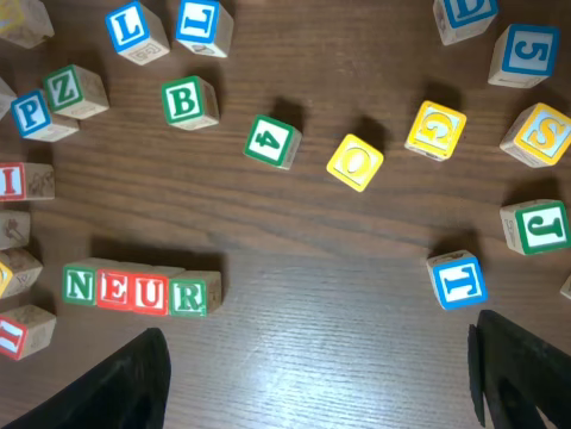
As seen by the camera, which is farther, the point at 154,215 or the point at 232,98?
the point at 154,215

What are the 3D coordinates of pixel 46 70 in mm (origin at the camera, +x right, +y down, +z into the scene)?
(-205, -124, 343)

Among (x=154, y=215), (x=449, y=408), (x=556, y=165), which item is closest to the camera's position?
(x=556, y=165)

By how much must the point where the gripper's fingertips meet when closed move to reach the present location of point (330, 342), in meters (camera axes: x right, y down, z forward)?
(0.029, 0.066, 0.206)

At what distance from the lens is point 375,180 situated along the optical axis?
0.935ft

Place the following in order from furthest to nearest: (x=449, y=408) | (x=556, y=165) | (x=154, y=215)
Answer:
(x=154, y=215), (x=449, y=408), (x=556, y=165)

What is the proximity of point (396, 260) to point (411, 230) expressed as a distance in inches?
0.97

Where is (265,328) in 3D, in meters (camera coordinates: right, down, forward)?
(-0.015, 0.091, 0.312)

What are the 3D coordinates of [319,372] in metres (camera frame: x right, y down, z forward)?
(0.027, 0.125, 0.304)

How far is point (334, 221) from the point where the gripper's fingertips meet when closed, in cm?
20.4

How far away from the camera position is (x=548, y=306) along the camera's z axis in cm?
26.2

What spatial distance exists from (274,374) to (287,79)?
9.20 inches

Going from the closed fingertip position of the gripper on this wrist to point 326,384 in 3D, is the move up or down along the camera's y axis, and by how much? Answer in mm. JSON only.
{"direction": "down", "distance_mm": 100}

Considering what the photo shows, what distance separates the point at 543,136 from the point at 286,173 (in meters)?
0.176

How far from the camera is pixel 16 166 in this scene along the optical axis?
0.320 metres

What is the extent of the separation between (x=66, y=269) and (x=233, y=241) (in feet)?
0.439

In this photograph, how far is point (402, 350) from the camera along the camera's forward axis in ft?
0.944

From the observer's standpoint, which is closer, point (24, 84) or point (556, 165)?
point (556, 165)

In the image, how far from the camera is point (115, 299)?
0.307 metres

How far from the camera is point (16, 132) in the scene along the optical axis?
354 millimetres

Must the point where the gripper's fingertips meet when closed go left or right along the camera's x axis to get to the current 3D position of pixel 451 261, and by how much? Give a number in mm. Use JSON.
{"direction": "right", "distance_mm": 104}

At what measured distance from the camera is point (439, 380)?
28.3 cm

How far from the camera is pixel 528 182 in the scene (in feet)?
0.853

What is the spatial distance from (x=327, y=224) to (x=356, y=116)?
84 millimetres

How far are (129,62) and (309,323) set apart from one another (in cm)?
25.9

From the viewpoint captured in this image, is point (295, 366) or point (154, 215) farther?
point (154, 215)

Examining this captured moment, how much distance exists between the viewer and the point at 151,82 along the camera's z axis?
12.66 inches
